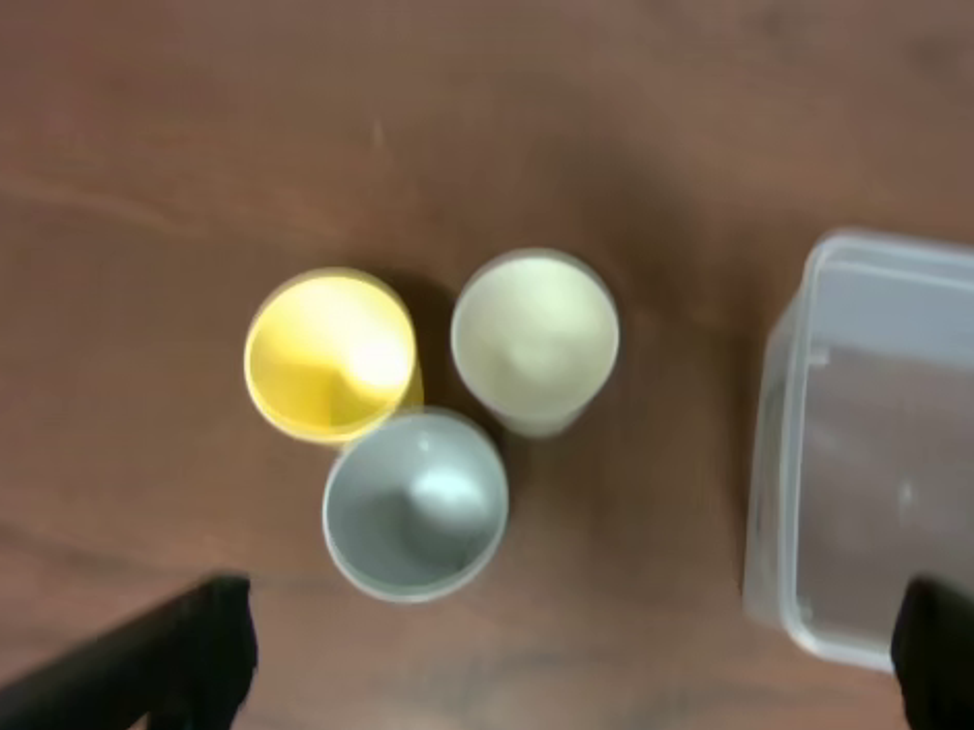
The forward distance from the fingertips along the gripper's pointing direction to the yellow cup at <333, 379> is 26.3 cm.
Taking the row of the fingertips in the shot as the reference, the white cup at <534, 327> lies above it.
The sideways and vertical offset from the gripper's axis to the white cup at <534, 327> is 1.5 cm to the left and 5.0 cm down.
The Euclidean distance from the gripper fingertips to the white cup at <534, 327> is 23.3 cm.
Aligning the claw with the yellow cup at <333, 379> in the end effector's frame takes 13.0 cm to the left and 9.6 cm down.
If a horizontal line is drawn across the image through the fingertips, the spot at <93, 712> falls below it.
